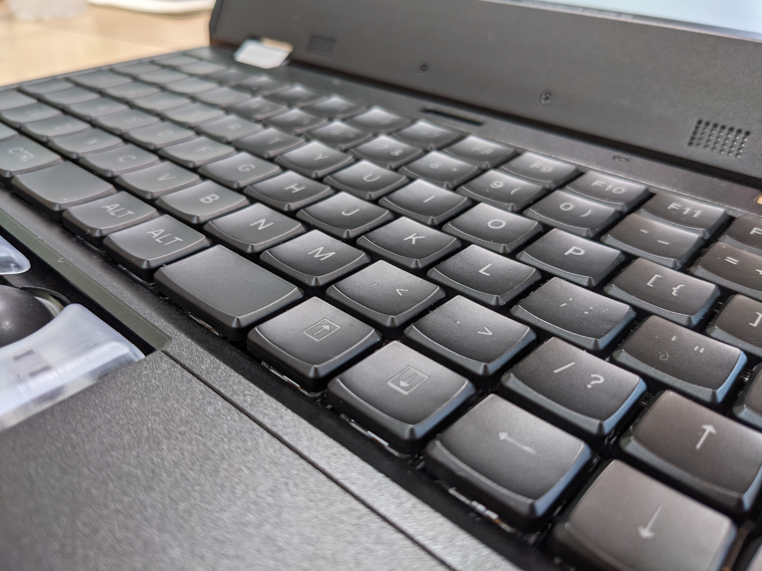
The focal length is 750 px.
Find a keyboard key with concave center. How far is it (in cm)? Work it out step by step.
Position in the image: (507, 461)
Edges: (433, 440), (574, 478)
Span in pixels = √((574 − 433)² + (478 − 440)²) = 146 px
Real span ≈ 2.1 cm
Distance from the camera = focal length × real span ÷ span in pixels = 750 × 2.1 ÷ 146 = 10.8 cm
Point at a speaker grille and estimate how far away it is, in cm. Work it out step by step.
Position in the image: (719, 138)
Edges: (690, 133), (745, 143)
Span in pixels = √((745 − 690)² + (143 − 133)²) = 56 px
Real span ≈ 1.4 cm
Distance from the camera = focal length × real span ÷ span in pixels = 750 × 1.4 ÷ 56 = 18.8 cm
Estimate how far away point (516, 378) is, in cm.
12.1
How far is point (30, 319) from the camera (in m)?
0.138
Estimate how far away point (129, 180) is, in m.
0.173
